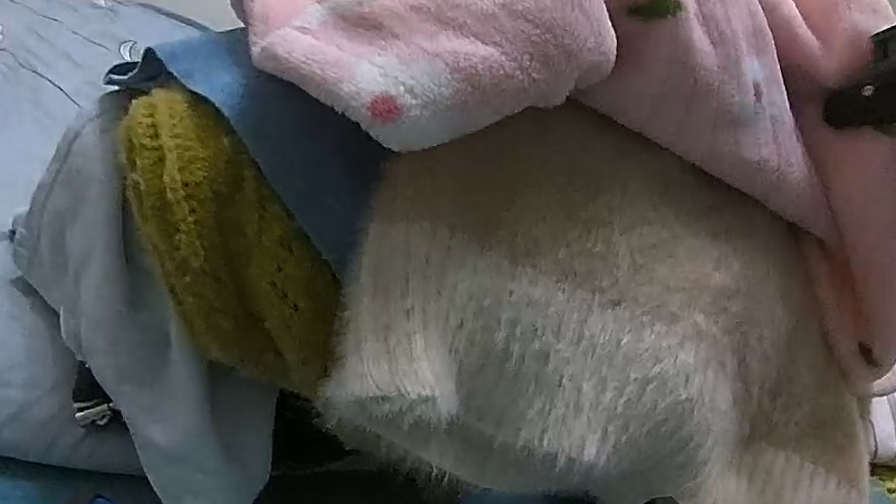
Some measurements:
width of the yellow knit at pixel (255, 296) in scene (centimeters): 4
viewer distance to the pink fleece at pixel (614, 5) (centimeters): 16
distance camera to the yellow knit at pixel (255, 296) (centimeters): 18
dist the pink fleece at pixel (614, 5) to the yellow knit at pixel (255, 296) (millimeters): 144
